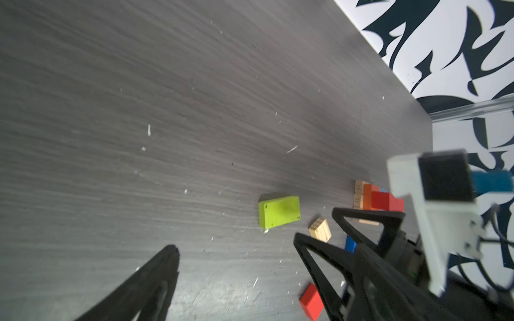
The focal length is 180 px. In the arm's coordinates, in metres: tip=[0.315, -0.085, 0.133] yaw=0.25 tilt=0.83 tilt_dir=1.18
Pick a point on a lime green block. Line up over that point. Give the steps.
Lime green block: at (279, 212)
Going straight down, the gripper lands at: (199, 220)
Offset right in the picture ≈ 0.098 m
Offset up in the picture ≈ 0.002 m
Picture right, in the arm's axes = (cos(yaw), sin(yaw)) = (cos(0.25), sin(0.25)) = (0.969, 0.247)
Picture up, in the arm's axes = (-sin(yaw), cos(yaw)) = (-0.247, 0.969)
Move = offset right × picture right + offset up × picture up = 0.098 × (0.969, 0.247) + 0.002 × (-0.247, 0.969) = (0.094, 0.026) m
New position = tip + move = (0.315, -0.085) + (0.094, 0.026) = (0.409, -0.059) m
Distance to move = √(0.094² + 0.026²) = 0.098 m
Lined up already (within 0.02 m)? 0.098 ≥ 0.02, so no
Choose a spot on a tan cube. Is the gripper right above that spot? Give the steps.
Tan cube: at (318, 230)
Going straight down, the gripper lands at: (199, 220)
Offset right in the picture ≈ 0.174 m
Offset up in the picture ≈ -0.029 m
Picture right, in the arm's axes = (cos(yaw), sin(yaw)) = (cos(0.25), sin(0.25)) = (0.969, 0.247)
Picture up, in the arm's axes = (-sin(yaw), cos(yaw)) = (-0.247, 0.969)
Move = offset right × picture right + offset up × picture up = 0.174 × (0.969, 0.247) + (-0.029) × (-0.247, 0.969) = (0.176, 0.015) m
New position = tip + move = (0.315, -0.085) + (0.176, 0.015) = (0.491, -0.070) m
Distance to move = √(0.176² + 0.015²) = 0.177 m
Lined up (within 0.02 m)? 0.177 ≥ 0.02, so no
